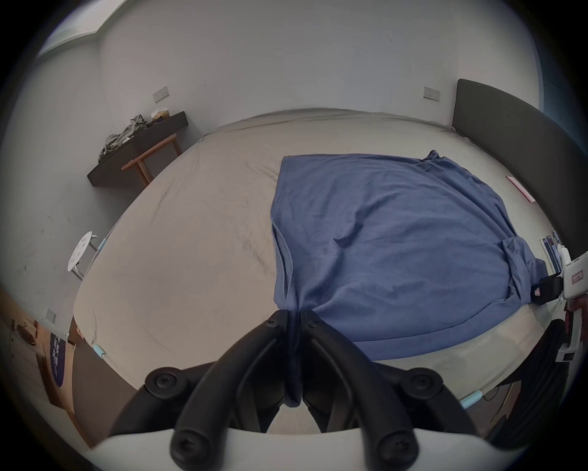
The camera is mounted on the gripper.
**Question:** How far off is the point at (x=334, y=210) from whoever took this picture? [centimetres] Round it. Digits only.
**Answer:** 32

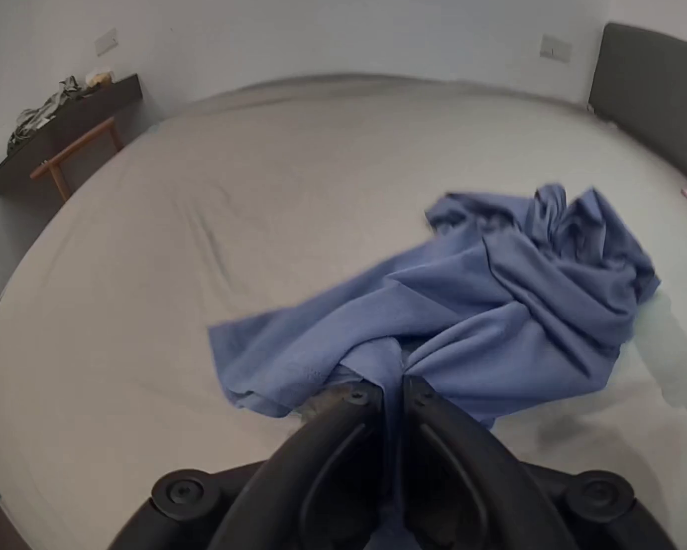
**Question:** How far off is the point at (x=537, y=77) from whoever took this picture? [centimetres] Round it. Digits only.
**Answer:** 87

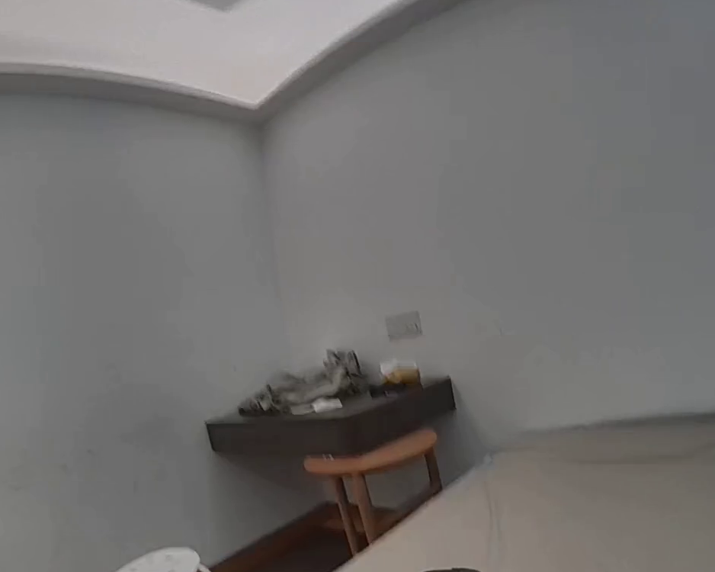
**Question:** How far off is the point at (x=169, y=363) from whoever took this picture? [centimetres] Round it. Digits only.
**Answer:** 184

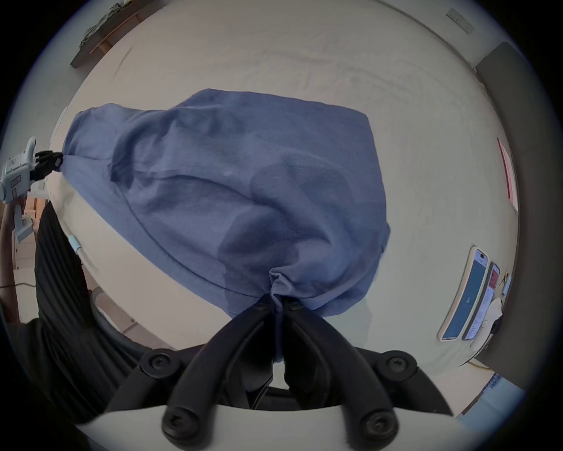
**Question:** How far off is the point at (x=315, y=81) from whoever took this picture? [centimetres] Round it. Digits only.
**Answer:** 14

